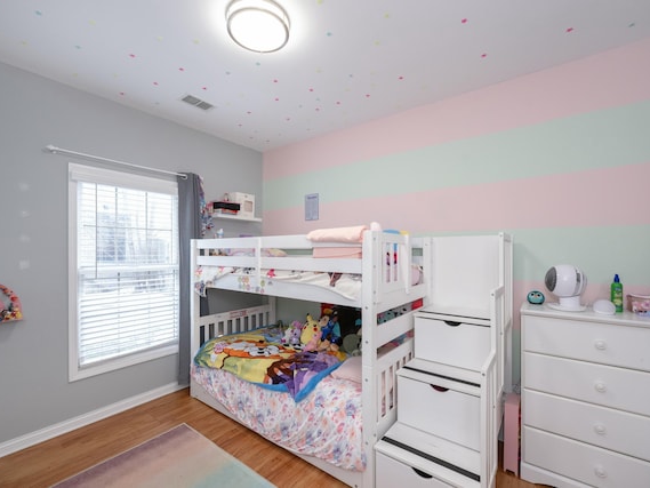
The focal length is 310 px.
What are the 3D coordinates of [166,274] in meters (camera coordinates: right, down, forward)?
(-1.50, 0.29, 2.82)

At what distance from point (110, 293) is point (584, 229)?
3.47m

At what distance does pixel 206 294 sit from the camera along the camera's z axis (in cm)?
295

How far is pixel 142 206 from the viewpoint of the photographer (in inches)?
104

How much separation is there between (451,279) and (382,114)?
1548mm

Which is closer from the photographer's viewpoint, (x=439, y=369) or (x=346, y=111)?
(x=439, y=369)

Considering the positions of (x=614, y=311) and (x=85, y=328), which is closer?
(x=614, y=311)

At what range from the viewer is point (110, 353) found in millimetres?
2450

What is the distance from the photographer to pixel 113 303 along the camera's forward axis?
97.5 inches

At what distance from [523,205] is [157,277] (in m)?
3.03

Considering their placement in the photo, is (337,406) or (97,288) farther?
(97,288)

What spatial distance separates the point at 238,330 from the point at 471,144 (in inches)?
109

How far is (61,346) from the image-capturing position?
2.18 metres

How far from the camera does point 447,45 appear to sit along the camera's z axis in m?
1.83

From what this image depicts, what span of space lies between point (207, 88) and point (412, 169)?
5.75 ft

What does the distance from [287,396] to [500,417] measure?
142 centimetres

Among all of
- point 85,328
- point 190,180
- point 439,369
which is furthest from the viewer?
point 190,180

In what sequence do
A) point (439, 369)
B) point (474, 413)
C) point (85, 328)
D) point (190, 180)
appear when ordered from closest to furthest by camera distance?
point (474, 413), point (439, 369), point (85, 328), point (190, 180)

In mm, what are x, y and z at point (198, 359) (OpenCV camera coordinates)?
(-1121, 1015, 2657)

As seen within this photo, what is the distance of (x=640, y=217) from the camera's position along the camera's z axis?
6.07ft

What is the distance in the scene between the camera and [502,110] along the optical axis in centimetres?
224

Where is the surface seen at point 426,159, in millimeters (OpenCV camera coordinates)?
(837, -701, 2565)

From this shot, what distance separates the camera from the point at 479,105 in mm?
2329
